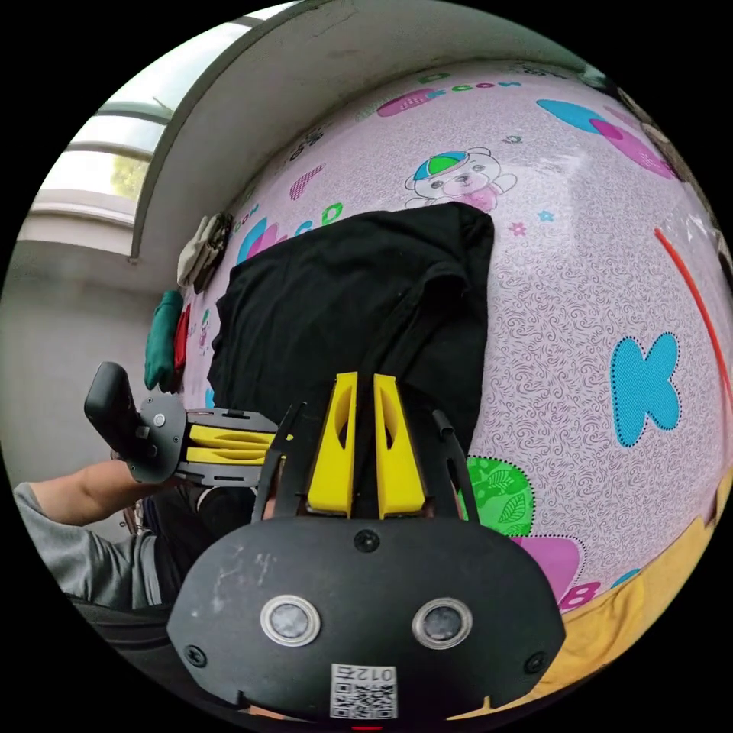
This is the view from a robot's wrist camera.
**Is the camera closer to point (183,337) than to point (389,465)? Yes or no?**
no

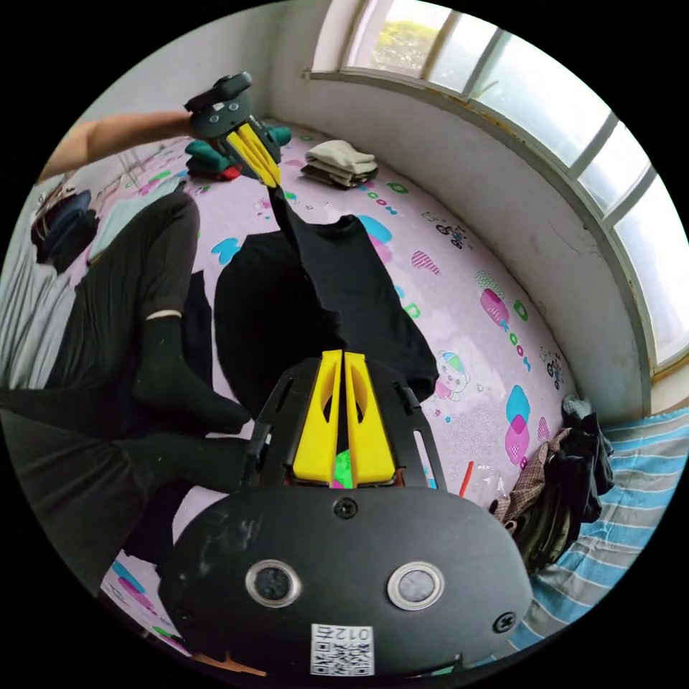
**Is the camera closer to point (250,184) than to point (519,430)? Yes or no?**
no

